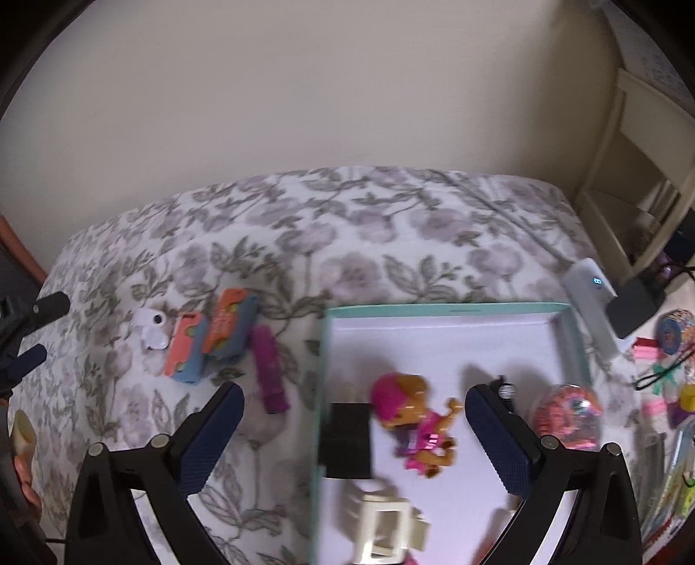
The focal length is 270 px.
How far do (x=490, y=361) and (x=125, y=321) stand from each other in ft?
1.405

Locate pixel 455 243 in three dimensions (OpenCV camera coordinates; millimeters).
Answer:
(114, -69, 274)

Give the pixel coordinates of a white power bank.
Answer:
(593, 300)

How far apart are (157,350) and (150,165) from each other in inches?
15.12

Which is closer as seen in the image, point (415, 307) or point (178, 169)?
point (415, 307)

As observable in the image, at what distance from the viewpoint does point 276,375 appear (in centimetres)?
21.1

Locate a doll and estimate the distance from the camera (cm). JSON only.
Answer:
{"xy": [417, 422], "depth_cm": 16.4}

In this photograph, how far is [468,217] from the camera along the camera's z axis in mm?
294

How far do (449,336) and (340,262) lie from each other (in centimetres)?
13.1

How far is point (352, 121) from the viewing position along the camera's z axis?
316 millimetres

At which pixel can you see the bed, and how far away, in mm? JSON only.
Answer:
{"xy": [391, 226], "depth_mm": 292}

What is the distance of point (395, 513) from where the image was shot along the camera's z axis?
0.134 meters

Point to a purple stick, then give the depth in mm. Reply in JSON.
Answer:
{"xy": [270, 370], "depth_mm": 213}

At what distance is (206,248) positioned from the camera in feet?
0.996

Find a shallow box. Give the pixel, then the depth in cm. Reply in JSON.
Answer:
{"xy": [448, 310], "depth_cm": 20.9}

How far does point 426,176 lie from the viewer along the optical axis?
34.0cm

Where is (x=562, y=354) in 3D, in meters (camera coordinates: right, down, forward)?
(0.202, 0.046, 0.196)

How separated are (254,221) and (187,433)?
0.991 ft

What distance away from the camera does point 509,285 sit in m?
0.243

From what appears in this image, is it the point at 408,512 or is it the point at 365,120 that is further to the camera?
the point at 365,120

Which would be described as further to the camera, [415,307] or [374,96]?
[374,96]

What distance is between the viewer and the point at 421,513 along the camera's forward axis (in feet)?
0.488

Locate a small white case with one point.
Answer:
(150, 333)
